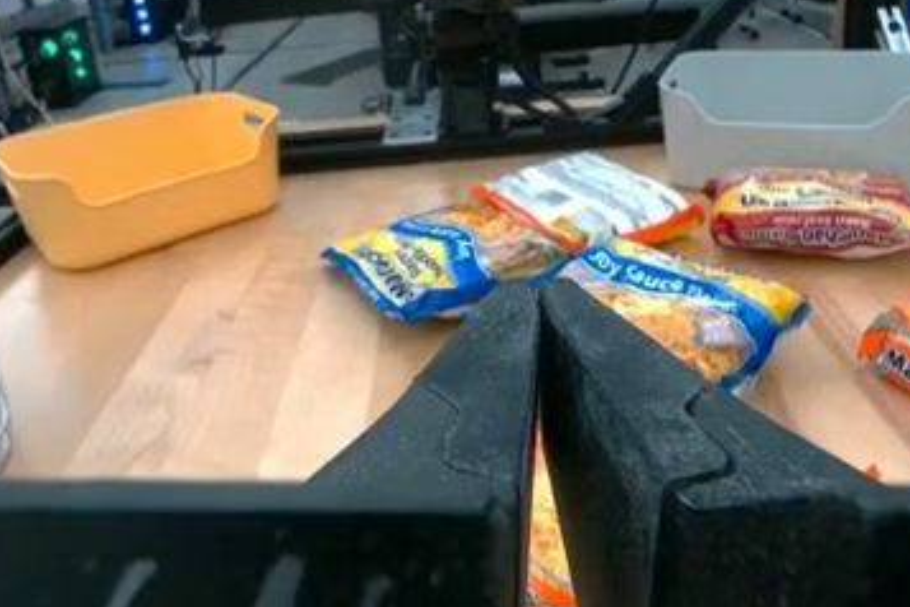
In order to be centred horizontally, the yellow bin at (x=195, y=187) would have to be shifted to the right.
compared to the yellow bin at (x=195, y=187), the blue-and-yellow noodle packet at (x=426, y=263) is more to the right in this shot.
